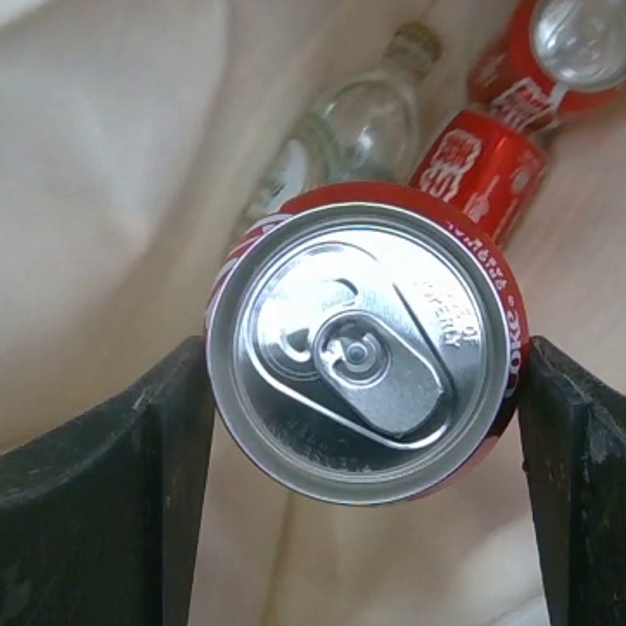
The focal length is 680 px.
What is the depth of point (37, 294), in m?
0.221
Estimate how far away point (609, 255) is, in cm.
30.9
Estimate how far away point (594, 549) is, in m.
0.094
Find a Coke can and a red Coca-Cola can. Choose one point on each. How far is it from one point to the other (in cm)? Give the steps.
Coke can: pixel (369, 325), depth: about 12.0 cm
Red Coca-Cola can: pixel (568, 49), depth: about 31.1 cm
Offset in the image plane: about 14.4 cm
Depth offset = 31.1 - 12.0 = 19.1 cm
Straight-line distance = sqrt(offset in the image plane^2 + depth offset^2) = sqrt(14.4^2 + 19.1^2) = 23.9 cm
